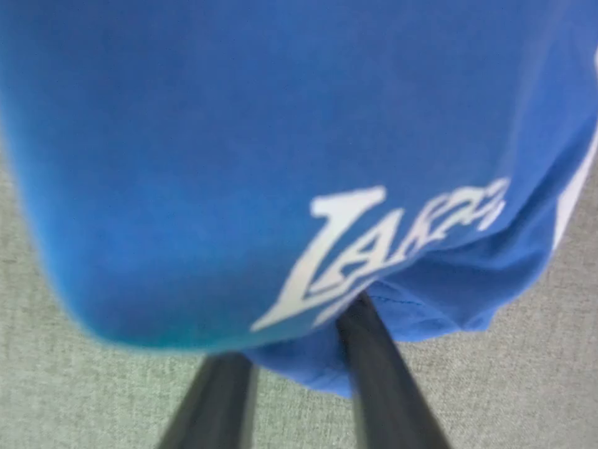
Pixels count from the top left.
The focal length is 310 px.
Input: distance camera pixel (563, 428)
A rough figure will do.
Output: Its depth is about 119 mm.
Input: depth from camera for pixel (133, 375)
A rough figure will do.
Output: I'd estimate 108 mm.
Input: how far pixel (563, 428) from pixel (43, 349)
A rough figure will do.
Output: It's about 206 mm.
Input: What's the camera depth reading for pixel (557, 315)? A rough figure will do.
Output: I'd say 105 mm.
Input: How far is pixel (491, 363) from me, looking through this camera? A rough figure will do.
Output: The depth is 107 mm.
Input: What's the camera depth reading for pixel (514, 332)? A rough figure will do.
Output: The depth is 105 mm.
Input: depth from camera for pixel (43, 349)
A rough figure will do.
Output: The depth is 110 mm.
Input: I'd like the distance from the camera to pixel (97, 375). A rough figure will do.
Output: 109 mm or so.
